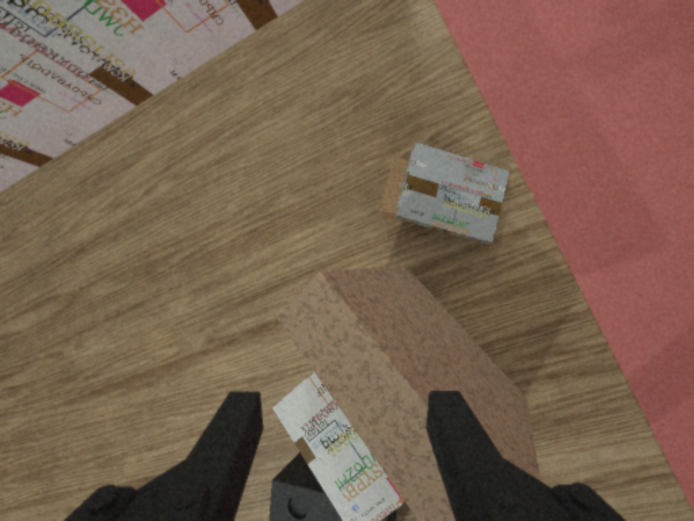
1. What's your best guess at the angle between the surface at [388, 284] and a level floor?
About 77 deg
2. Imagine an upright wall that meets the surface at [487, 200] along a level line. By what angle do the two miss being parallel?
About 67 deg
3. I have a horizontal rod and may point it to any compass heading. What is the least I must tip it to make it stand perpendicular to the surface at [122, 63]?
About 0 deg
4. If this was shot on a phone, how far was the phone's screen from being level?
About 19 deg
